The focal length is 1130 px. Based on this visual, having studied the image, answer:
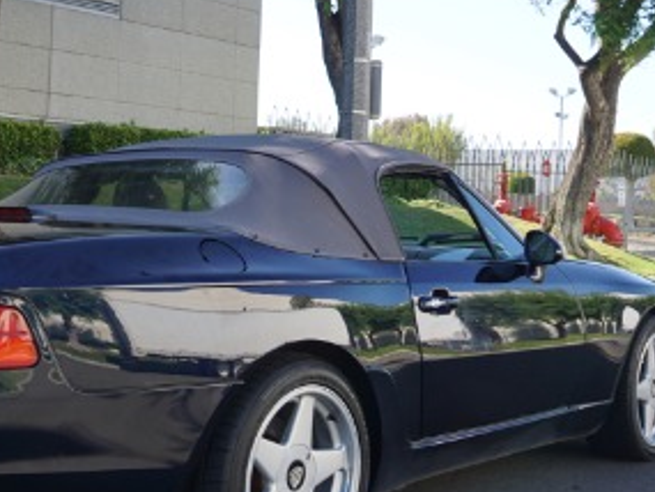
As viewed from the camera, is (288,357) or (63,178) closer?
(288,357)

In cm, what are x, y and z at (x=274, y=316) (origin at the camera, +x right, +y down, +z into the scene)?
(-17, 22, 356)

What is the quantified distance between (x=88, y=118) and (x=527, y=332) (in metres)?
17.1

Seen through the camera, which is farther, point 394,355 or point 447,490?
point 447,490

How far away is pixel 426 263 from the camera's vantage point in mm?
4342

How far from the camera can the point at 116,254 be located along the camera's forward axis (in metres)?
3.25

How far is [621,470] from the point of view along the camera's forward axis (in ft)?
18.6

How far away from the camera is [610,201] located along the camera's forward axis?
26448 mm

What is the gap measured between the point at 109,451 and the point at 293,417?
0.73 meters

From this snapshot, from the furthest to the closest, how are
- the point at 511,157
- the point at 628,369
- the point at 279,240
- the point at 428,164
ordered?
1. the point at 511,157
2. the point at 628,369
3. the point at 428,164
4. the point at 279,240

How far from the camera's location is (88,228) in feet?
11.8

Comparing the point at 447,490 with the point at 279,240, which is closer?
the point at 279,240

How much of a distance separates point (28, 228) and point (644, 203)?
2516cm

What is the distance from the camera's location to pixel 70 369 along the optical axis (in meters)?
3.06

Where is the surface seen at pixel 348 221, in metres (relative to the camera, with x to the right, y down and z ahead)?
(0.07, -0.09, 4.11)

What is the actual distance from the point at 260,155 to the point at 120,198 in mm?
556

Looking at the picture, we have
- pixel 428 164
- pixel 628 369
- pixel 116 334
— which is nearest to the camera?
pixel 116 334

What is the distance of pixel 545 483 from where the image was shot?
5322mm

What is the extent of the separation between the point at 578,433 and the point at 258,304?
2335 mm

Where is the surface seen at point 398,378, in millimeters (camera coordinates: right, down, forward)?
(247, 465, 4016)

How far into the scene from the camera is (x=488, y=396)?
450cm

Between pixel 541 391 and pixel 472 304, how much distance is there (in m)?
0.66

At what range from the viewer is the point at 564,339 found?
500cm
